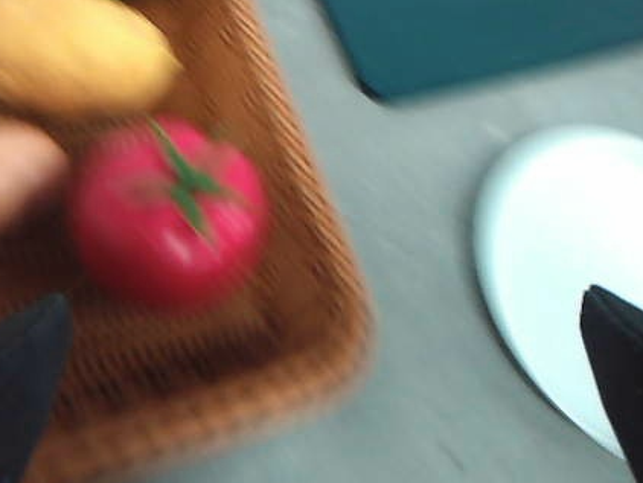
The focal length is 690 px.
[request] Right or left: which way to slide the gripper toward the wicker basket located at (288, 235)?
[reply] left
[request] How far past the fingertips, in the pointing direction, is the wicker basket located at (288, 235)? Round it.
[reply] 18 cm
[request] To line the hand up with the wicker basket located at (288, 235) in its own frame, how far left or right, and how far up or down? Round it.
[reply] 2 cm left, then 8 cm down
